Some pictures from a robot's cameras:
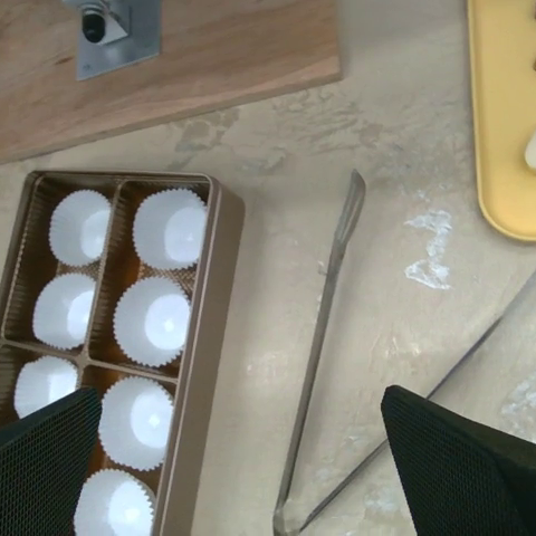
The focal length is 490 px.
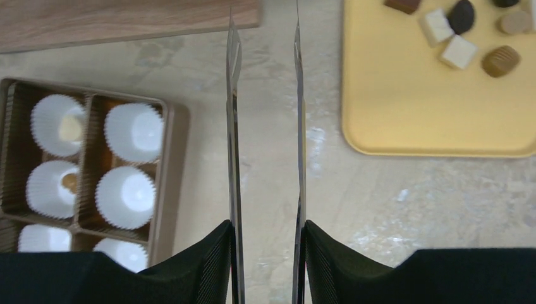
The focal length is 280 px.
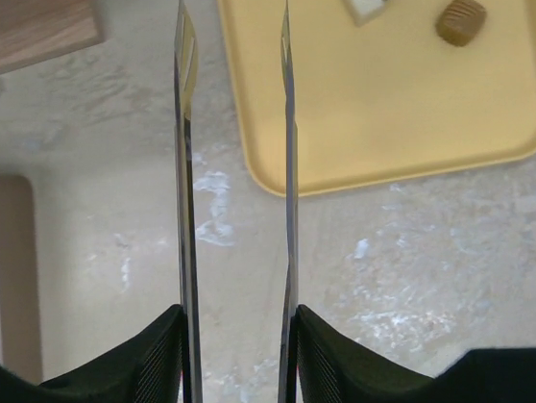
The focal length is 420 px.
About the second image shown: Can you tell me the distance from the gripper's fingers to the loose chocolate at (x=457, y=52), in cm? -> 28.6 centimetres
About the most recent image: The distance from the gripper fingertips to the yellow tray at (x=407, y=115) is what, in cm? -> 22.6 centimetres
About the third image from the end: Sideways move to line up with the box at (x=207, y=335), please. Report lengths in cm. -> left: 2.7 centimetres
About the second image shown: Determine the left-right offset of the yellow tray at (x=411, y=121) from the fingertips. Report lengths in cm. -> right: 16.4 centimetres
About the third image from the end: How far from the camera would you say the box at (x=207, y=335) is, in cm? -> 37.7 centimetres
